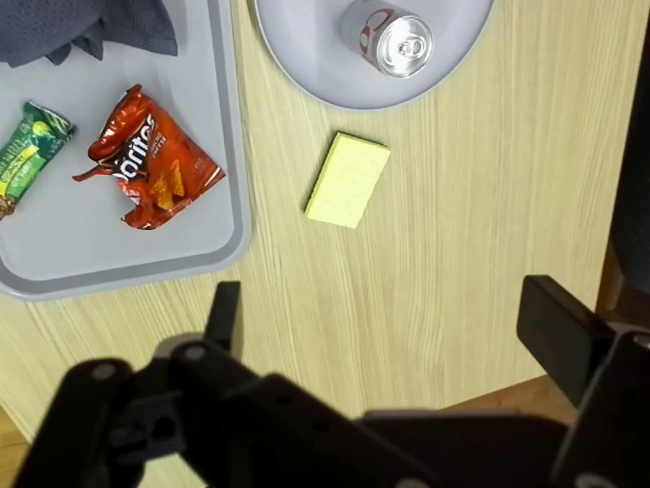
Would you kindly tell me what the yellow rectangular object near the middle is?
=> It looks like a sponge.
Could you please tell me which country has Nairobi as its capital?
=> Kenya
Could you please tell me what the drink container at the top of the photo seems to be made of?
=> It seems to be made of metal.
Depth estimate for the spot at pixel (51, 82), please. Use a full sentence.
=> From the viewpoint of this photo, the spot at pixel (51, 82) is 19.0 inches away.
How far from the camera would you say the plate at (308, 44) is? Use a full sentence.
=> The z-distance from the camera to the plate at (308, 44) is 21.3 inches.
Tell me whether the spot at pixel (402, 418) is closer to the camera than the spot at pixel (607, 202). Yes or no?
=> yes
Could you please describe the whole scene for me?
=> A pale wood-grain table is seen from above, with a grey tray holding a red Doritos bag, a green snack wrapper and a dark cloth. Beside the tray are a round grey plate with a drink can on it and a yellow sponge. Black gripper parts reach in along the bottom of the photo.
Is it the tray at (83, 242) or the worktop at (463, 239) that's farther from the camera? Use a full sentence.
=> Of the tray at (83, 242) and the worktop at (463, 239), the more distant from the viewpoint is the worktop.
